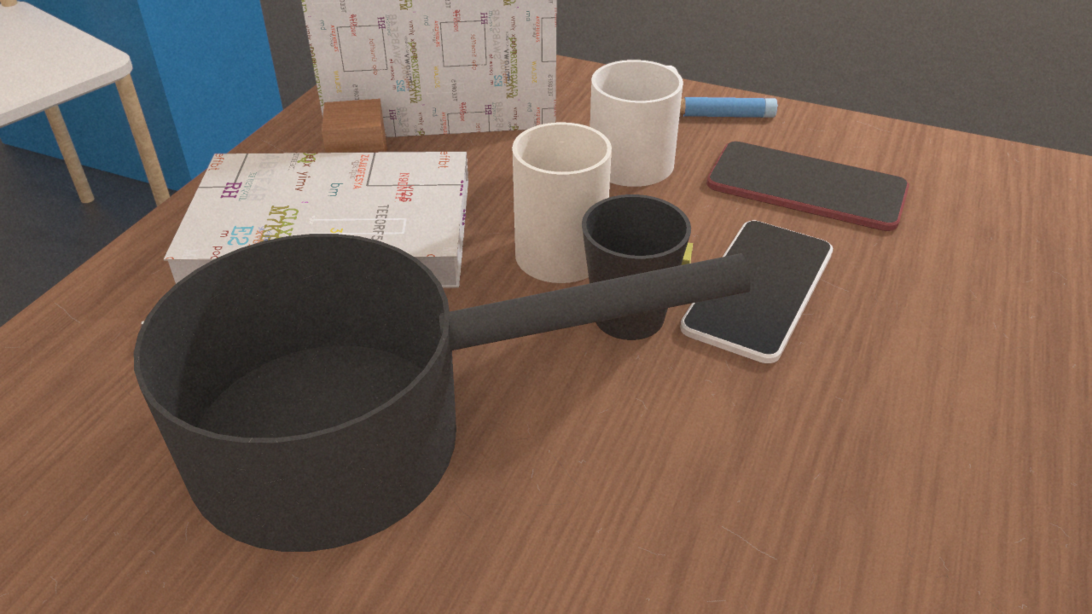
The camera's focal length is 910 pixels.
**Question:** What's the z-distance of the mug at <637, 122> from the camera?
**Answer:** Approximately 736 mm.

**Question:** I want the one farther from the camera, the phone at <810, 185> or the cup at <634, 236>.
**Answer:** The phone.

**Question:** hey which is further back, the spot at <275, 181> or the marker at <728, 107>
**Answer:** The marker at <728, 107>.

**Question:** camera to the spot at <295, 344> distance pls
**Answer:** Approximately 613 mm.

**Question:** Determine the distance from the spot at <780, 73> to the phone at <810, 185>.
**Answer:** Approximately 1918 mm.

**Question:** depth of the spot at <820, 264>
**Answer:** Approximately 683 mm.

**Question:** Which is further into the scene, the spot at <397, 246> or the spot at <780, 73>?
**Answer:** The spot at <780, 73>.

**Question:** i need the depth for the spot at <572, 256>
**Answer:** Approximately 664 mm.

